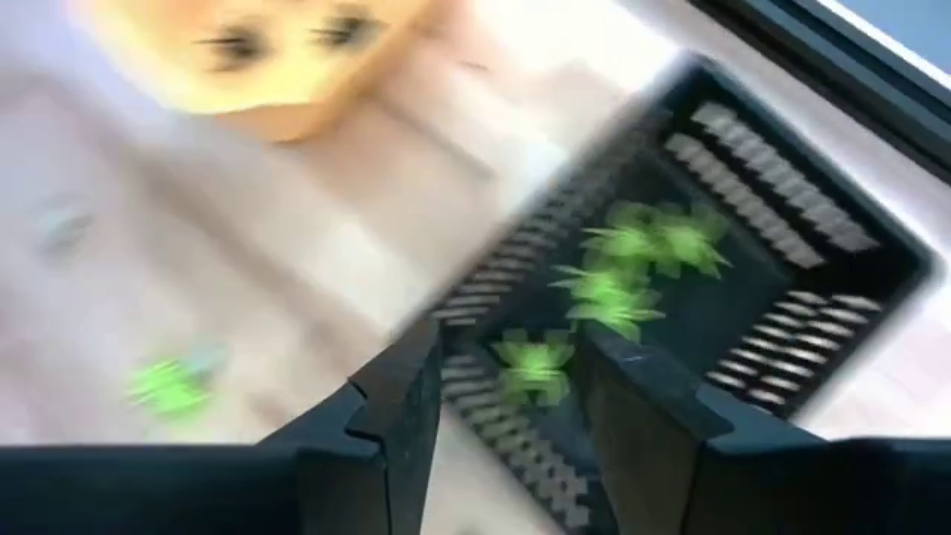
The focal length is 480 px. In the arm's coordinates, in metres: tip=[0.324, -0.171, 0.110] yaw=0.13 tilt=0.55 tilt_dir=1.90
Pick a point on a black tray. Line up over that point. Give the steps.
Black tray: at (743, 283)
Where the gripper would land: (525, 346)
Gap right in the image: about 0.095 m
Gap up in the image: about 0.027 m
Image right, in the arm's axes = (cos(yaw), sin(yaw)) = (cos(0.13), sin(0.13)) = (0.992, 0.130)
Image up, in the arm's axes = (-sin(yaw), cos(yaw)) = (-0.130, 0.992)
Move = gap right * image right + gap up * image up = 0.095 * (0.992, 0.130) + 0.027 * (-0.130, 0.992) = (0.091, 0.039) m
Goal = tip + move = (0.324, -0.171) + (0.091, 0.039) = (0.415, -0.132) m
Distance to move = sqrt(0.091^2 + 0.039^2) = 0.099 m
Lined up already (within 0.02 m)? 0.099 >= 0.02, so no
